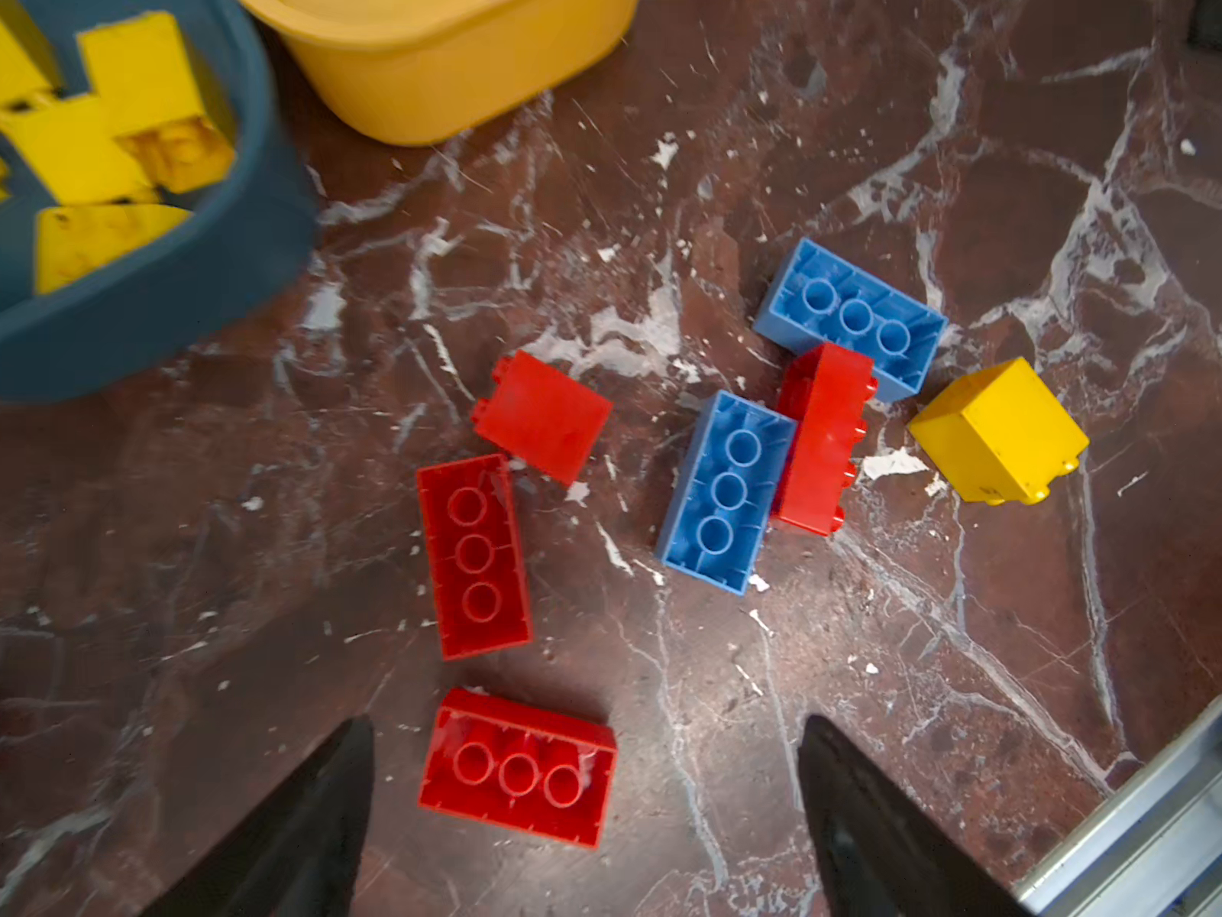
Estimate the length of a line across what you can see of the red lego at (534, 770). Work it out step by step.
Actual size ≈ 6.4 cm
Edge pixels: (430, 745), (609, 788)
Size in pixels = √((609 - 430)² + (788 - 745)²) = 184 px
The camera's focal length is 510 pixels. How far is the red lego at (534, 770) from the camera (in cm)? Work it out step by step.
Depth = focal length · actual size / size in pixels = 510 · 6.4 / 184 = 17.7 cm
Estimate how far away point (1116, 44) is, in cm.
23.9
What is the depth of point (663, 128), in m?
0.224
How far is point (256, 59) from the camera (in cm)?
14.8
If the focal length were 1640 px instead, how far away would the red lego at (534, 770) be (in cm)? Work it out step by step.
Depth = focal length · actual size / size in pixels = 1640 · 6.4 / 184 = 57.0 cm
